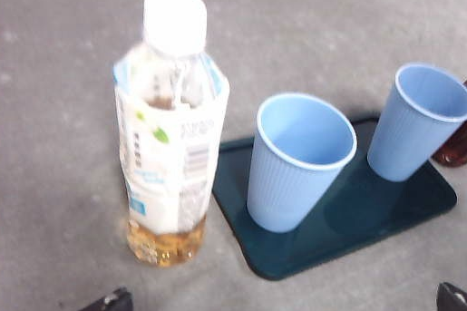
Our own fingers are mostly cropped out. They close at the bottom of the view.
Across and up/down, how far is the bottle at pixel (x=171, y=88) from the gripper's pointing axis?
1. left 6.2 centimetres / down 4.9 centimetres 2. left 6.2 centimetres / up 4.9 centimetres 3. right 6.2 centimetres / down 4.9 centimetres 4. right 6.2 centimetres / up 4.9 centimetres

2

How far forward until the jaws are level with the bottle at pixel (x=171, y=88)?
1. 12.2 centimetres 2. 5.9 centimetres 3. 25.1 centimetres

1

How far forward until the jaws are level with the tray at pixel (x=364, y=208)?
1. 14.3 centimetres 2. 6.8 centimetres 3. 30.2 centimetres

3

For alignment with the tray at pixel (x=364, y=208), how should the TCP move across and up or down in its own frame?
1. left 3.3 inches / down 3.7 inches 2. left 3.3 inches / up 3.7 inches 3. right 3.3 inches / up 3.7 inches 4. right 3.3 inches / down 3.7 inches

4

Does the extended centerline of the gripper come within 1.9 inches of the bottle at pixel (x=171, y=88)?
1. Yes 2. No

2

